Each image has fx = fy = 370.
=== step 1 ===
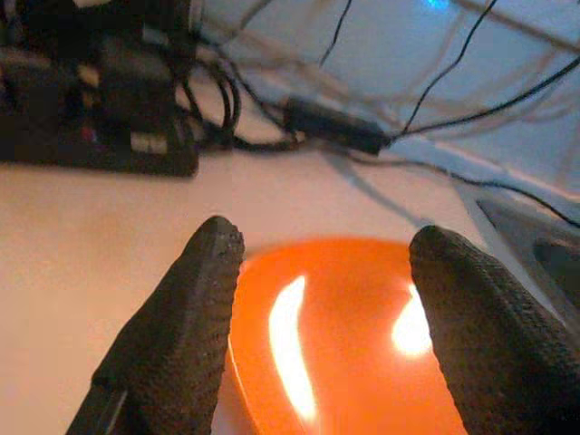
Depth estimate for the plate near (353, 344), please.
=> Close to 202 mm.
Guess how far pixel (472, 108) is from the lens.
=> Approximately 482 mm.
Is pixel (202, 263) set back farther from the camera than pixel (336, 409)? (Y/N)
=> N.
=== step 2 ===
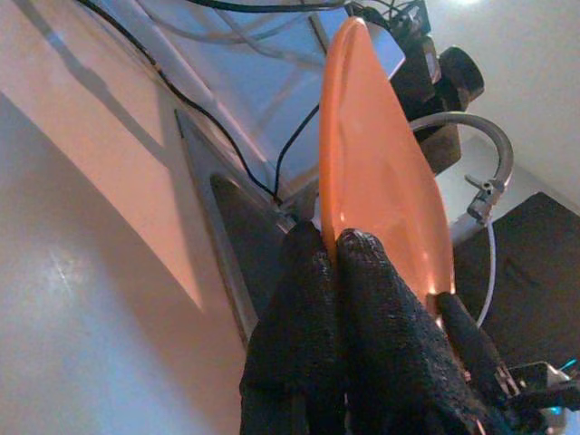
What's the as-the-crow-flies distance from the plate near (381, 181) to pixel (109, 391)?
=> Approximately 144 mm.
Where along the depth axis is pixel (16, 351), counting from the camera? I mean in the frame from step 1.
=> Maybe 144 mm.
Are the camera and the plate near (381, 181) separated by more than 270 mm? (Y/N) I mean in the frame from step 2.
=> N.
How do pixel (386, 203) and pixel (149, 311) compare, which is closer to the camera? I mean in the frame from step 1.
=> It looks like pixel (149, 311) is nearer.
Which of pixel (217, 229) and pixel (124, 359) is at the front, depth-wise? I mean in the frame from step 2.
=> Pixel (124, 359) is the nearer one.
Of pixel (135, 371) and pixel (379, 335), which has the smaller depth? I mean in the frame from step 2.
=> I'd say pixel (379, 335).
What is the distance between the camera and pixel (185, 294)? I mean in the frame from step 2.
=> About 187 mm.
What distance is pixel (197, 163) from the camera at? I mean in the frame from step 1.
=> I'd say 283 mm.
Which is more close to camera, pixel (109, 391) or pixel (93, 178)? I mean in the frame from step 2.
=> It looks like pixel (109, 391) is nearer.
